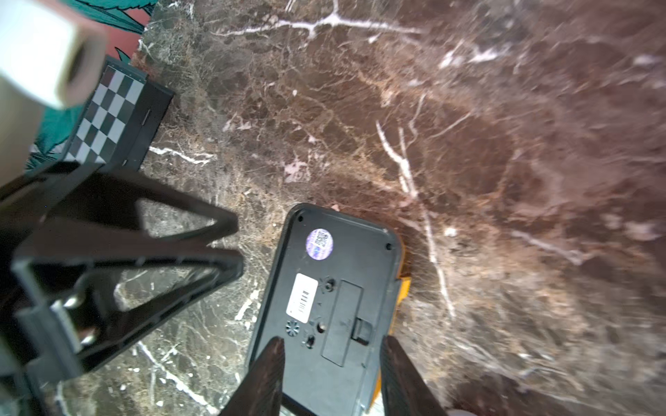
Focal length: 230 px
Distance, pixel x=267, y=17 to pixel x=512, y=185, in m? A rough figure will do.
approx 0.33 m
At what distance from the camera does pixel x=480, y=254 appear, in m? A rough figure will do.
Estimated at 0.18 m.
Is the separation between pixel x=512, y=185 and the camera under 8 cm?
No
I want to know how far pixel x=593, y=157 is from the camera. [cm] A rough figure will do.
It's 16 cm away.
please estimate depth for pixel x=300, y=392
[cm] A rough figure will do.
Maybe 17 cm.
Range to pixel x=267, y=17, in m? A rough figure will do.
The camera is 0.30 m from pixel x=267, y=17.
